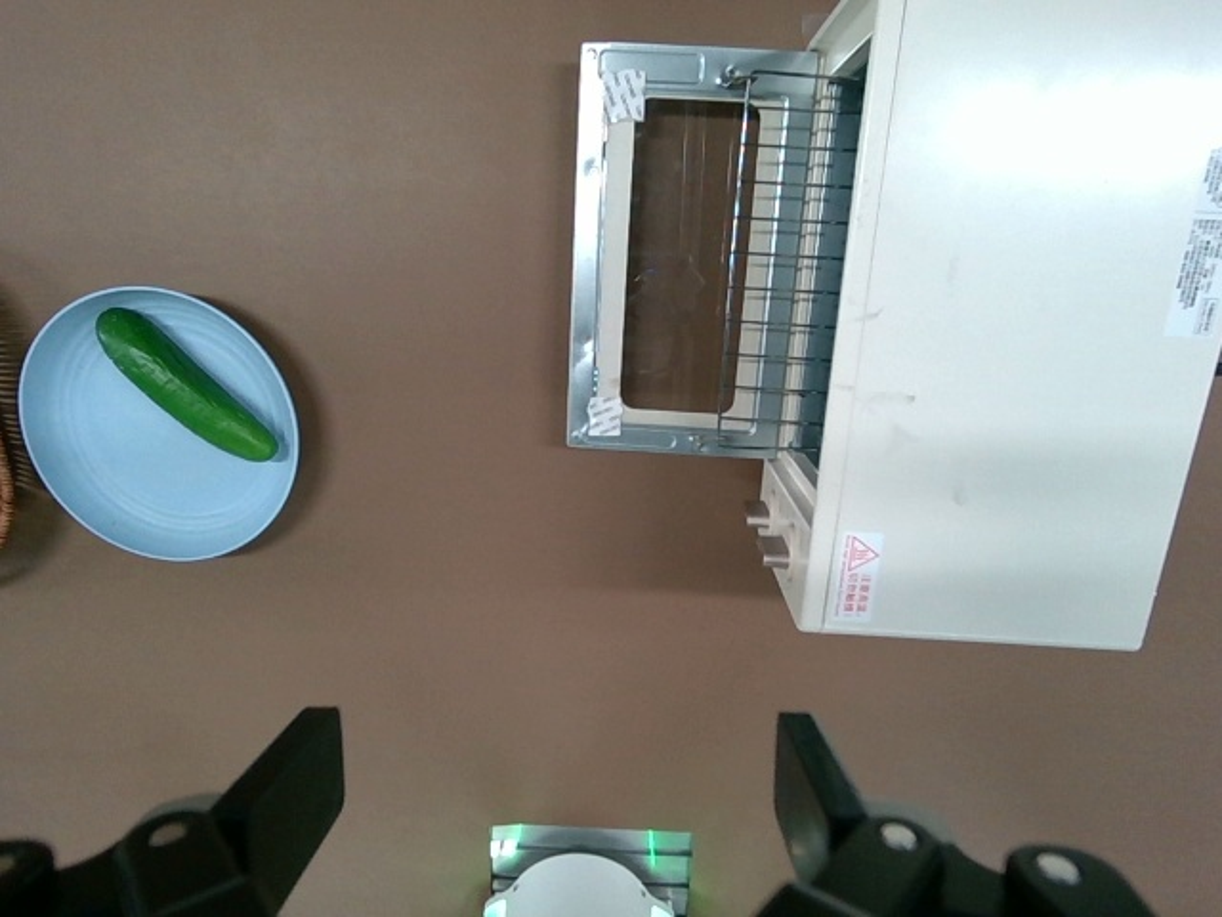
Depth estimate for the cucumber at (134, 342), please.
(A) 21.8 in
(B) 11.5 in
(A) 21.8 in
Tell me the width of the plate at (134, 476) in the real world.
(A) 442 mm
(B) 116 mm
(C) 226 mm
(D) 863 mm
(C) 226 mm
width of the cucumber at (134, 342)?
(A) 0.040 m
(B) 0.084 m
(A) 0.040 m
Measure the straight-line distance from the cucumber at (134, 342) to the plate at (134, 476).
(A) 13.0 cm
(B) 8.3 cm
(A) 13.0 cm
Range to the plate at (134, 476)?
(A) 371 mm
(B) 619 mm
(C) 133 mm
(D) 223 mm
(B) 619 mm
